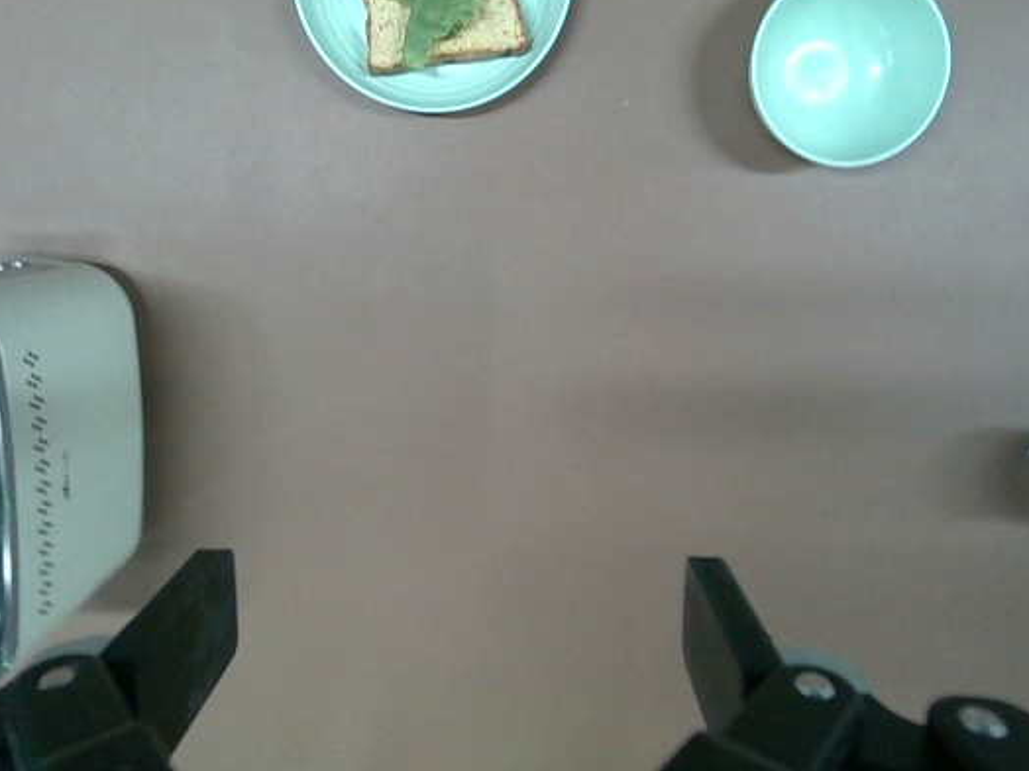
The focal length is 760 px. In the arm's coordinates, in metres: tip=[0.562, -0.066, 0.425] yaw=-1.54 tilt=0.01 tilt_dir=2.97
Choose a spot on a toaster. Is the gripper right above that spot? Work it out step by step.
Toaster: pixel (6, 365)
Going straight down, the gripper lands at: (497, 335)
Gap right in the image ≈ -0.275 m
Gap up in the image ≈ 0.009 m, after correcting for the viewing angle (in raw pixels, the point is below the landing spot)
Image right, in the arm's axes = (cos(yaw), sin(yaw)) = (cos(-1.54), sin(-1.54)) = (0.031, -1.000)
Image up, in the arm's axes = (-sin(yaw), cos(yaw)) = (1.000, 0.031)
Move = gap right × image right + gap up × image up = -0.275 × (0.031, -1.000) + 0.009 × (1.000, 0.031) = (0.000, 0.275) m
Target = tip + move = (0.562, -0.066) + (0.000, 0.275) = (0.562, 0.209) m
Distance to move = √(0.000² + 0.275²) = 0.275 m
Lined up (within 0.02 m)? 0.275 ≥ 0.02, so no
